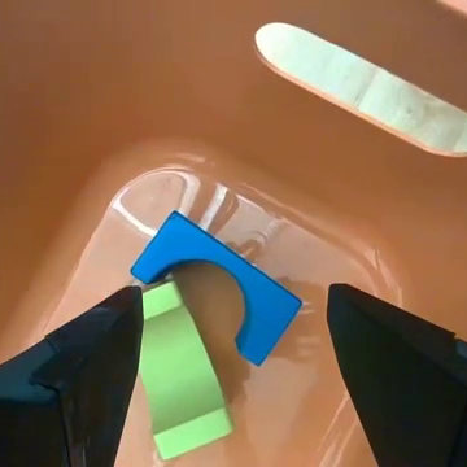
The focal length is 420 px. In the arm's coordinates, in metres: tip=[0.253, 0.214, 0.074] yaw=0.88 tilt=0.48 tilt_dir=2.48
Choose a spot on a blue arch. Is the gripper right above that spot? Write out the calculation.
Blue arch: pixel (182, 244)
Where the gripper would land: (225, 303)
Error right in the image ≈ -0.017 m
Error up in the image ≈ 0.022 m
Image right, in the arm's axes = (cos(yaw), sin(yaw)) = (cos(0.88), sin(0.88)) = (0.637, 0.771)
Image up, in the arm's axes = (-sin(yaw), cos(yaw)) = (-0.771, 0.637)
Move = error right × image right + error up × image up = -0.017 × (0.637, 0.771) + 0.022 × (-0.771, 0.637) = (-0.028, 0.001) m
Target = tip + move = (0.253, 0.214) + (-0.028, 0.001) = (0.225, 0.215) m
Distance to move = √((-0.028)² + 0.001²) = 0.028 m
Lined up (within 0.02 m)? 0.028 ≥ 0.02, so no
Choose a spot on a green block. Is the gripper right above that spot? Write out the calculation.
Green block: pixel (187, 406)
Where the gripper would land: (225, 303)
Error right in the image ≈ -0.016 m
Error up in the image ≈ -0.038 m
Image right, in the arm's axes = (cos(yaw), sin(yaw)) = (cos(0.88), sin(0.88)) = (0.637, 0.771)
Image up, in the arm's axes = (-sin(yaw), cos(yaw)) = (-0.771, 0.637)
Move = error right × image right + error up × image up = -0.016 × (0.637, 0.771) + (-0.038) × (-0.771, 0.637) = (0.019, -0.037) m
Target = tip + move = (0.253, 0.214) + (0.019, -0.037) = (0.272, 0.177) m
Distance to move = √(0.019² + (-0.037)²) = 0.042 m
Lined up (within 0.02 m)? 0.042 ≥ 0.02, so no
